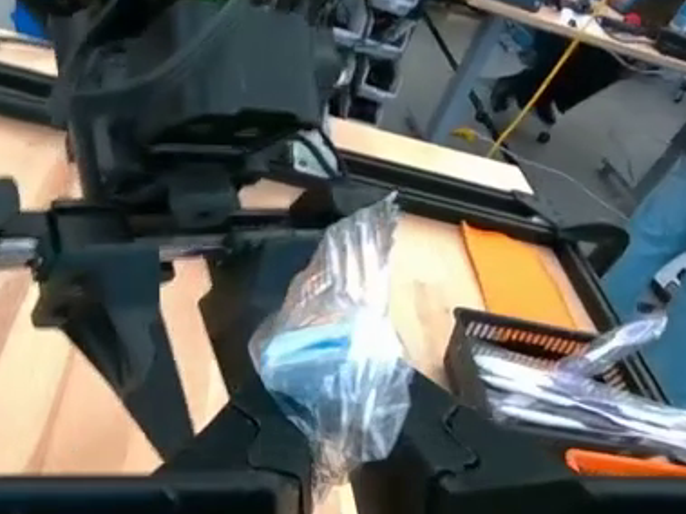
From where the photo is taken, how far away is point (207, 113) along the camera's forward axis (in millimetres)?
158

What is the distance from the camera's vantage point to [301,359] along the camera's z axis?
83mm

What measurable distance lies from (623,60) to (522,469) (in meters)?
2.848

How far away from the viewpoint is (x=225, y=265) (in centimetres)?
22.3

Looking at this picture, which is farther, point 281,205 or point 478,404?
point 281,205

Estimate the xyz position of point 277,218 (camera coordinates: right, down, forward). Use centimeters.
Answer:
(-2.7, -1.6, 23.2)

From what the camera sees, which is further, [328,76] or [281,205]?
[281,205]

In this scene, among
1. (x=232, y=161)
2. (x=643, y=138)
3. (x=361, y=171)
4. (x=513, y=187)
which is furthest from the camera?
(x=643, y=138)

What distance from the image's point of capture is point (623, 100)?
427.0cm

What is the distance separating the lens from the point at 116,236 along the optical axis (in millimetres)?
177

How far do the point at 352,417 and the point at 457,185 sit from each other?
0.667m

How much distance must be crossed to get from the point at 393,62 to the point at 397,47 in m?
0.060

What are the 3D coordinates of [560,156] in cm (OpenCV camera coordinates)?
(109.5, -51.6, 316.4)

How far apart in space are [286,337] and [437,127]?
2.649 metres

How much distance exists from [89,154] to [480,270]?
1.635 ft

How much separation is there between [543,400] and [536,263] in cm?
25.3

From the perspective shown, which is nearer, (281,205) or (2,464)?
(2,464)

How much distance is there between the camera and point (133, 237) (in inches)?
7.37

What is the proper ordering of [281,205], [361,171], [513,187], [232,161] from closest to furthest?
[232,161] → [281,205] → [361,171] → [513,187]

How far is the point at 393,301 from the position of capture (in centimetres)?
55.0

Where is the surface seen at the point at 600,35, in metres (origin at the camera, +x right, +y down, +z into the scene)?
(0.866, -0.759, 2.120)

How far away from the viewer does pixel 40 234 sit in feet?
0.545

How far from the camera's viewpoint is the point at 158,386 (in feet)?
0.573
